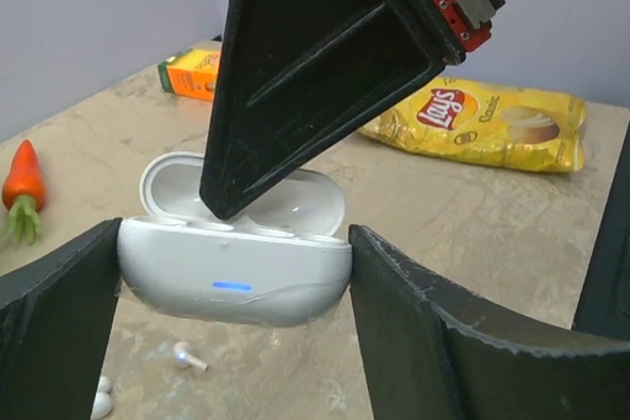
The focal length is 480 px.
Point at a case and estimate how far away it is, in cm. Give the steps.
Pixel: (277, 277)
Opposite edges: (121, 225), (350, 259)
Size in pixels = √((350 - 121)² + (259 - 225)²) = 232 px
Real size ≈ 6.3 cm
Depth = focal length × real size / size in pixels = 480 × 6.3 / 232 = 13.0 cm
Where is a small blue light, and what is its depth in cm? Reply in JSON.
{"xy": [231, 287], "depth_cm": 12.6}
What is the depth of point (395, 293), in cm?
10.1
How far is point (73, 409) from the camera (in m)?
0.109
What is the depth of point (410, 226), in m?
0.440
